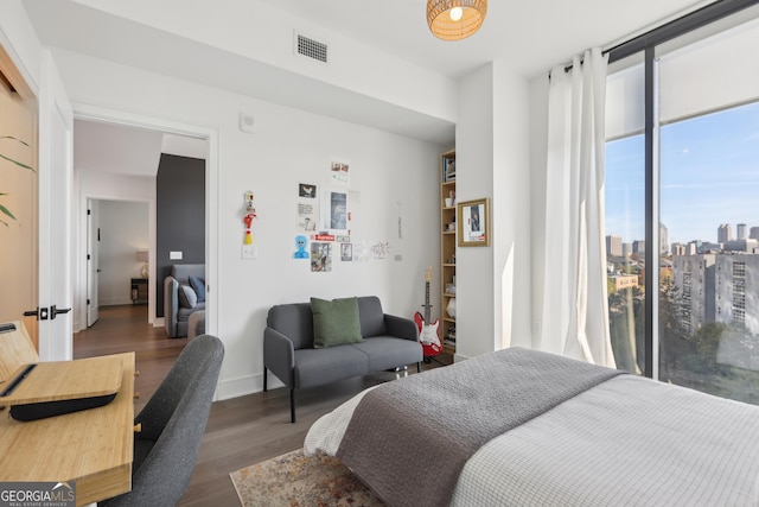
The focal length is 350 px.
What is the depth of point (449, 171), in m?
4.090
